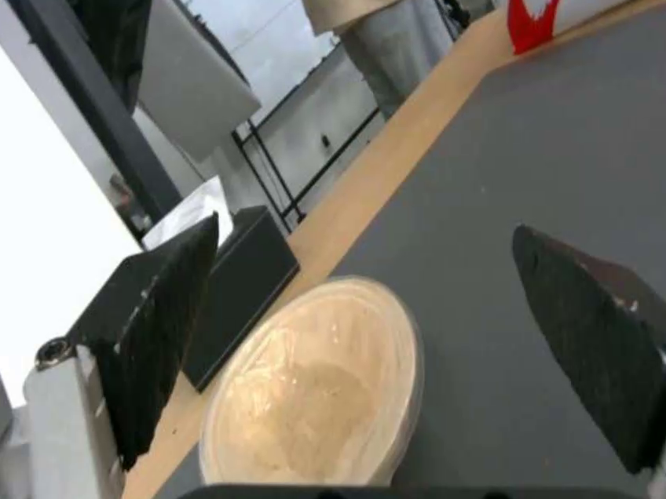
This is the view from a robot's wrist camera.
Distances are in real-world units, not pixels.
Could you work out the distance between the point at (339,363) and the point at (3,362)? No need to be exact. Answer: Around 537 mm.
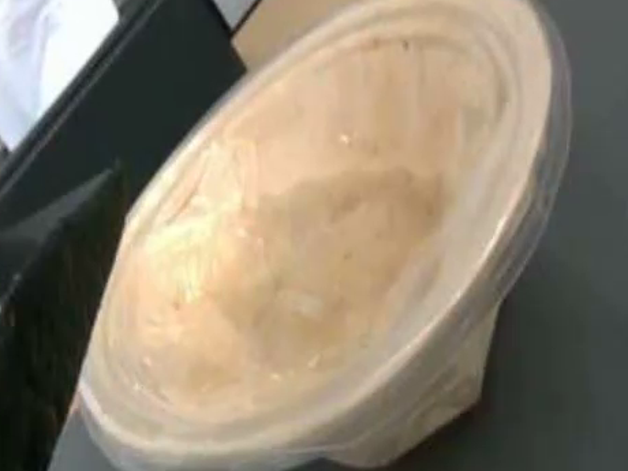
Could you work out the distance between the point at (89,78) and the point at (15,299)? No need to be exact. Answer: Around 410 mm.
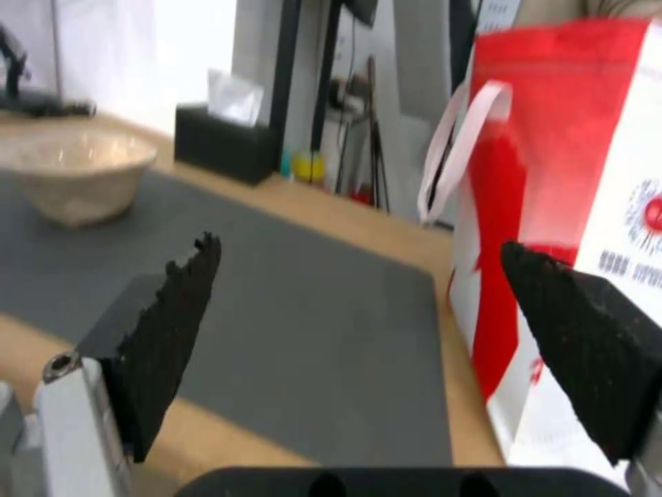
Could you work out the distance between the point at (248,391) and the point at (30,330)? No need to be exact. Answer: Around 212 mm.
